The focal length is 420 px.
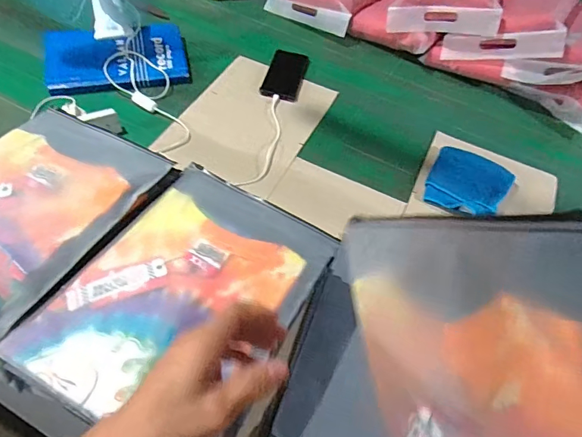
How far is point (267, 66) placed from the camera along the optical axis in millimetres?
974

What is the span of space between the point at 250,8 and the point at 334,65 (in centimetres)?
30.9

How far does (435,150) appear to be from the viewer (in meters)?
0.855

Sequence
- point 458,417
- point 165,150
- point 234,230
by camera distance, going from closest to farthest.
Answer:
1. point 458,417
2. point 234,230
3. point 165,150

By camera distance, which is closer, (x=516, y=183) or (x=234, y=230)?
(x=234, y=230)

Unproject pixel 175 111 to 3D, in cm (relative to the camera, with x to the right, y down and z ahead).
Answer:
(-23.9, -22.1, 86.5)

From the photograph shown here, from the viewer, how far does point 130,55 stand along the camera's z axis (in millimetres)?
909

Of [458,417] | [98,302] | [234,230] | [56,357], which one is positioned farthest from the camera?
[234,230]

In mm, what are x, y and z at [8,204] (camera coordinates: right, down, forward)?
(-370, -18, 548)

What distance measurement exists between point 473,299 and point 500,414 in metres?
0.067

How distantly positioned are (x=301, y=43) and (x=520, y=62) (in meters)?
0.485

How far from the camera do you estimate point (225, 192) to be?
24.16 inches

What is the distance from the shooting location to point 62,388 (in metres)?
0.426

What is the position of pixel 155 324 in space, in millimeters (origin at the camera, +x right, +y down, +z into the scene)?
(-154, 120, 475)

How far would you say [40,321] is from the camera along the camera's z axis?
47.0 centimetres

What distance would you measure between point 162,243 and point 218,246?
0.246ft

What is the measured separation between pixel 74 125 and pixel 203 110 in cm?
28.8

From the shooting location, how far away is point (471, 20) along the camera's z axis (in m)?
0.897

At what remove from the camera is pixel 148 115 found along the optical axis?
84.2 centimetres

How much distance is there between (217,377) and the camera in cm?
30.4

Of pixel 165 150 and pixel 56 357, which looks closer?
pixel 56 357

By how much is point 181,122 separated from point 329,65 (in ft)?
1.217

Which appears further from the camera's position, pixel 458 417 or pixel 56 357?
pixel 56 357
